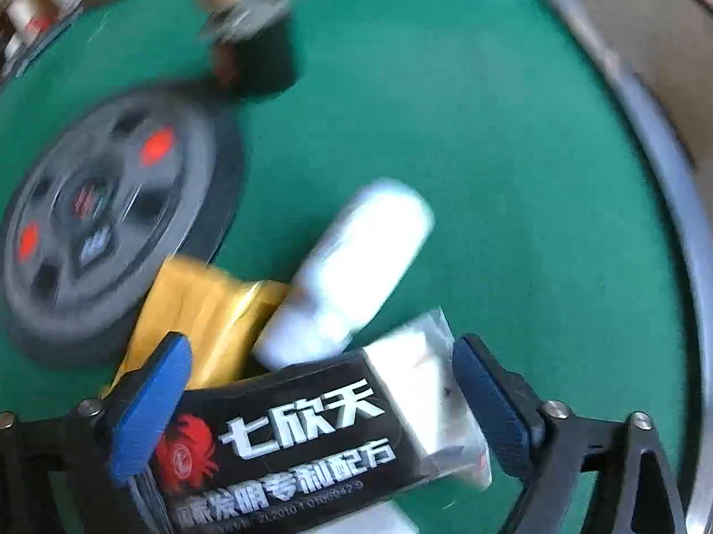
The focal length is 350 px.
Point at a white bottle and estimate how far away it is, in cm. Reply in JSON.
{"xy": [359, 260], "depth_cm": 12.6}
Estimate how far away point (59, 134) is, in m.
0.240
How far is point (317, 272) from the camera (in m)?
0.127
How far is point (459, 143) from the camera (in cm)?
18.8
